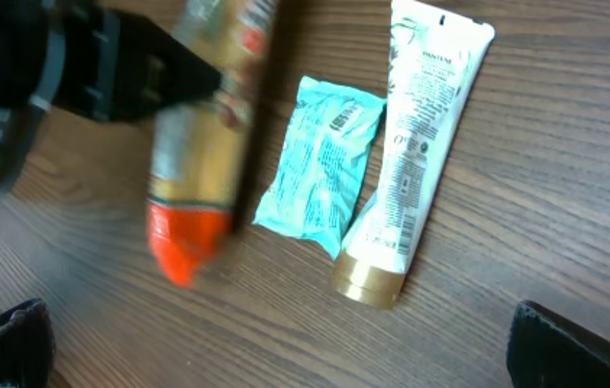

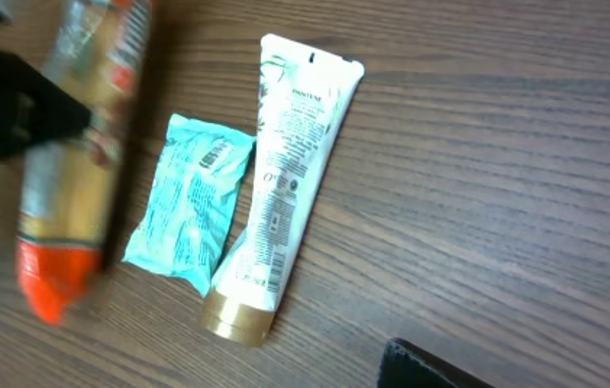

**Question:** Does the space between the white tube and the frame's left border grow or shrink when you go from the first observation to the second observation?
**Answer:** shrink

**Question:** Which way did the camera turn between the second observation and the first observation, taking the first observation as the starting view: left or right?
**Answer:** right

